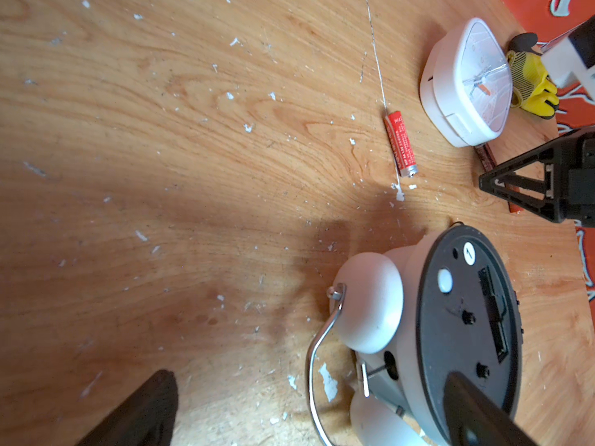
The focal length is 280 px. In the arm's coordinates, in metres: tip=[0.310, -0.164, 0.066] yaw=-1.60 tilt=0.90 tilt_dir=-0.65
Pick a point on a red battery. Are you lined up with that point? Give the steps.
Red battery: pixel (395, 126)
Spot straight below the gripper: (255, 360)
Gap right in the picture ≈ 0.103 m
Gap up in the picture ≈ 0.150 m
Picture right, in the arm's axes = (cos(yaw), sin(yaw)) = (cos(-1.60), sin(-1.60)) = (-0.029, -1.000)
Picture up, in the arm's axes = (-sin(yaw), cos(yaw)) = (1.000, -0.029)
Move = gap right · picture right + gap up · picture up = 0.103 · (-0.029, -1.000) + 0.150 · (1.000, -0.029) = (0.147, -0.107) m
New position = tip + move = (0.310, -0.164) + (0.147, -0.107) = (0.457, -0.271) m
Distance to move = √(0.147² + (-0.107)²) = 0.182 m
Lined up (within 0.02 m)? 0.182 ≥ 0.02, so no
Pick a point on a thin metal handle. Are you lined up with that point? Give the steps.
Thin metal handle: pixel (335, 291)
Spot straight below the gripper: (255, 360)
Gap right in the picture ≈ 0.029 m
Gap up in the picture ≈ 0.030 m
Picture right, in the arm's axes = (cos(yaw), sin(yaw)) = (cos(-1.60), sin(-1.60)) = (-0.029, -1.000)
Picture up, in the arm's axes = (-sin(yaw), cos(yaw)) = (1.000, -0.029)
Move = gap right · picture right + gap up · picture up = 0.029 · (-0.029, -1.000) + 0.030 · (1.000, -0.029) = (0.029, -0.030) m
New position = tip + move = (0.310, -0.164) + (0.029, -0.030) = (0.339, -0.194) m
Distance to move = √(0.029² + (-0.030)²) = 0.042 m
Lined up (within 0.02 m)? 0.042 ≥ 0.02, so no
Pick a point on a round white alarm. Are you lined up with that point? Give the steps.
Round white alarm: pixel (466, 78)
Spot straight below the gripper: (255, 360)
Gap right in the picture ≈ 0.178 m
Gap up in the picture ≈ 0.210 m
Picture right, in the arm's axes = (cos(yaw), sin(yaw)) = (cos(-1.60), sin(-1.60)) = (-0.029, -1.000)
Picture up, in the arm's axes = (-sin(yaw), cos(yaw)) = (1.000, -0.029)
Move = gap right · picture right + gap up · picture up = 0.178 · (-0.029, -1.000) + 0.210 · (1.000, -0.029) = (0.205, -0.184) m
New position = tip + move = (0.310, -0.164) + (0.205, -0.184) = (0.515, -0.348) m
Distance to move = √(0.205² + (-0.184)²) = 0.275 m
Lined up (within 0.02 m)? 0.275 ≥ 0.02, so no
